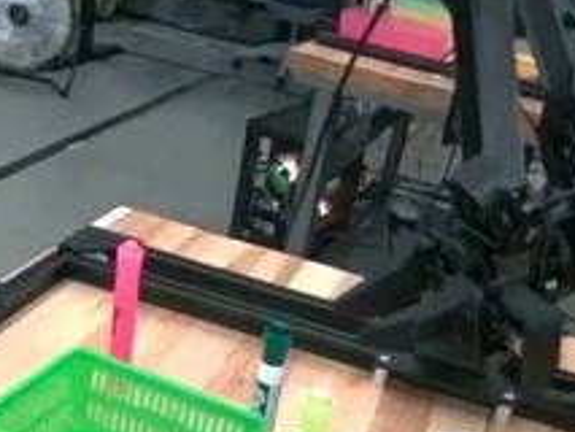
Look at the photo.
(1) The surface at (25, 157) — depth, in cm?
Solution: 342.7 cm.
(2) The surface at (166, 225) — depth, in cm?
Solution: 96.7 cm.
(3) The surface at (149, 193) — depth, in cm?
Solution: 330.0 cm.
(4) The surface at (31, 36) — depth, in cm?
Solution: 420.6 cm.
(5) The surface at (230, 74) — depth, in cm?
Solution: 514.5 cm.
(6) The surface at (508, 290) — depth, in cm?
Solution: 55.1 cm.
